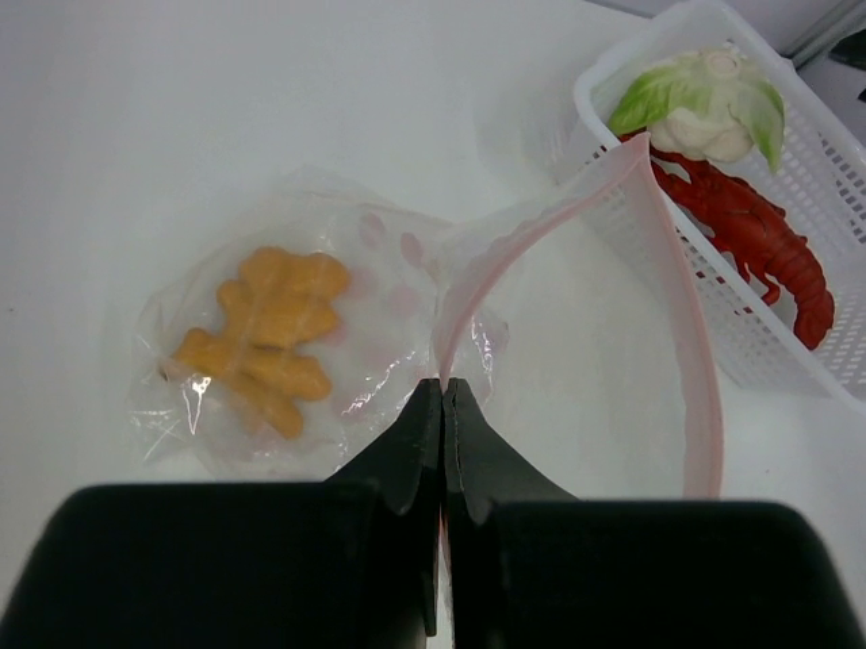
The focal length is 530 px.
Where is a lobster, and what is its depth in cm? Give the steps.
Pixel: (750, 229)
Edge pixels: (729, 251), (777, 207)
Size in the image = √((777 − 729)² + (251 − 207)²) = 65 px
Physical size ≈ 5.6 cm
Depth = focal length × physical size ÷ size in the image = 530 × 5.6 ÷ 65 = 45.7 cm
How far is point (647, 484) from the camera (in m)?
0.42
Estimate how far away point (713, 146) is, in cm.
44.9
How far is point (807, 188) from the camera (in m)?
0.54
